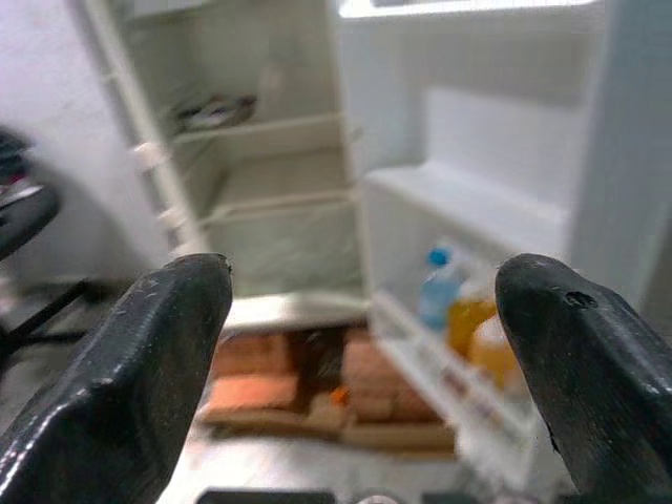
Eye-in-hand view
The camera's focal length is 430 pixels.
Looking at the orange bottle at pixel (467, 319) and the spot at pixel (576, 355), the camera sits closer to the spot at pixel (576, 355).
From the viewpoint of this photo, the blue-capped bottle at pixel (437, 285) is 60.7 centimetres away.
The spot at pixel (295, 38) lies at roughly 87.6 centimetres from the camera.
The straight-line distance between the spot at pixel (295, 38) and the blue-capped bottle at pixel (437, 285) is 60.1 centimetres.
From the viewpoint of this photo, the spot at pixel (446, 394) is 62.1 centimetres away.
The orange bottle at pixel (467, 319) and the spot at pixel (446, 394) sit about 13.3 centimetres from each other.
